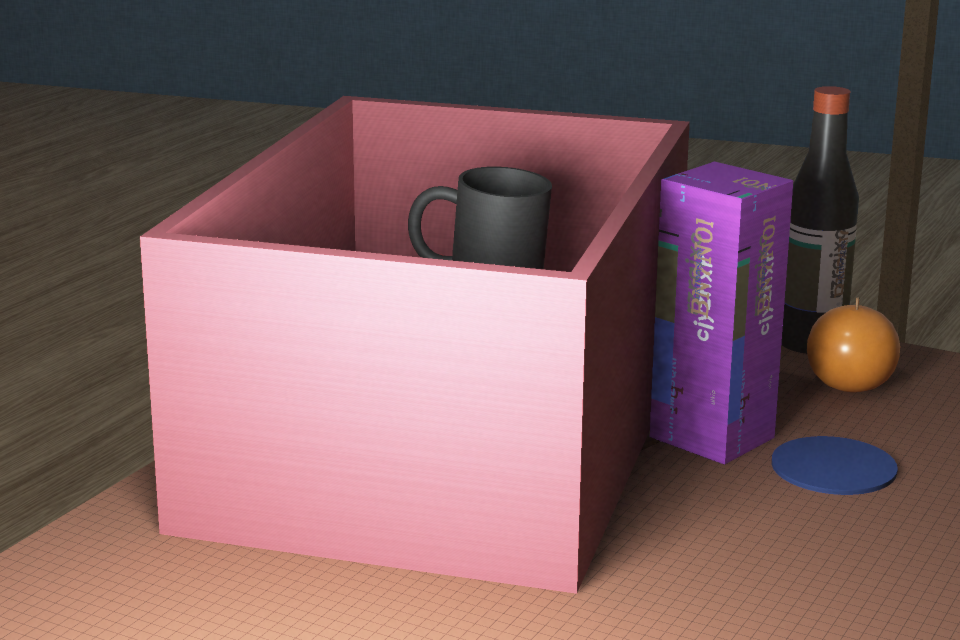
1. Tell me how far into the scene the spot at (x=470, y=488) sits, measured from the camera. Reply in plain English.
It's about 1.17 metres away.
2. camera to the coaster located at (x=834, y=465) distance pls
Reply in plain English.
Approximately 1.35 metres.
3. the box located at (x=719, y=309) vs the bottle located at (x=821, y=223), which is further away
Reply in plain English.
The bottle, I'd say.
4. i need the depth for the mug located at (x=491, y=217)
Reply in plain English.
It's 1.29 metres away.
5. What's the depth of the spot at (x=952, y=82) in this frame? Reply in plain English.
Looks like 4.79 metres.
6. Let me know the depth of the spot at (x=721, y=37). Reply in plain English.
About 4.93 metres from the camera.
